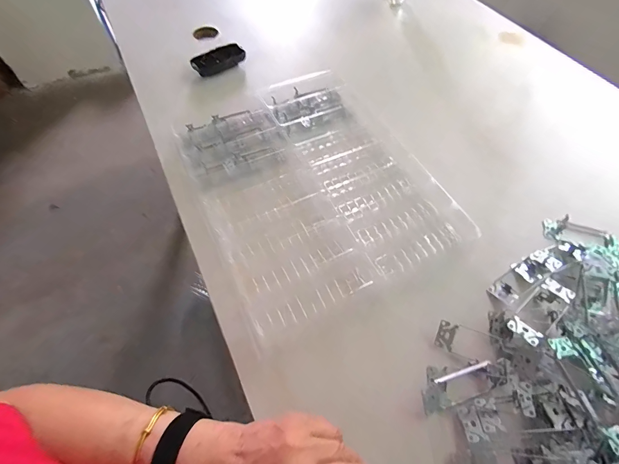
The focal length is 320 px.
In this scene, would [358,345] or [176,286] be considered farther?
[176,286]

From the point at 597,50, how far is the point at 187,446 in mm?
1772

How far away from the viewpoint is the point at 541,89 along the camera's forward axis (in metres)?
0.694

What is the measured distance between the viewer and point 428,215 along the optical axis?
472 mm

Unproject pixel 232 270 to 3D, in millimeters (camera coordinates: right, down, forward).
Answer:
(-107, 54, 441)

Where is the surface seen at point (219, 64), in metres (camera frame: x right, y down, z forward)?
(-0.183, -0.341, 0.648)

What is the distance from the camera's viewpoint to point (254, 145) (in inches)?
21.75

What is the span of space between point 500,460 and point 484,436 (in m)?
0.022

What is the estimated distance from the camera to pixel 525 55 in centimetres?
72.3

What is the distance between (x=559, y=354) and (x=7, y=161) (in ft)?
6.615

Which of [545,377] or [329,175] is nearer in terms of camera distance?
[545,377]

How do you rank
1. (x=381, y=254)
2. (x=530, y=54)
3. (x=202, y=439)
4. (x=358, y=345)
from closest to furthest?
1. (x=202, y=439)
2. (x=358, y=345)
3. (x=381, y=254)
4. (x=530, y=54)

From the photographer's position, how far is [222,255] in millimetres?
450

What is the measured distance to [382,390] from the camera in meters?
0.376

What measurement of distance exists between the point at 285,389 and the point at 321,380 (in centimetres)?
4.5

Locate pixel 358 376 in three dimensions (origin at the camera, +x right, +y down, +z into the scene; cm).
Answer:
(6.0, 17.6, 38.7)

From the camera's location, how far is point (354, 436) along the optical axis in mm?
359

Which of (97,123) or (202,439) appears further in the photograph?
(97,123)

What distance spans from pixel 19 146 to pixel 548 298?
6.724 feet

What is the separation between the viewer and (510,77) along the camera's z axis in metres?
0.725

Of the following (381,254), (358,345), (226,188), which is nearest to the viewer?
(358,345)

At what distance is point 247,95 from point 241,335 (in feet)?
1.561

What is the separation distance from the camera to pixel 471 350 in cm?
37.7
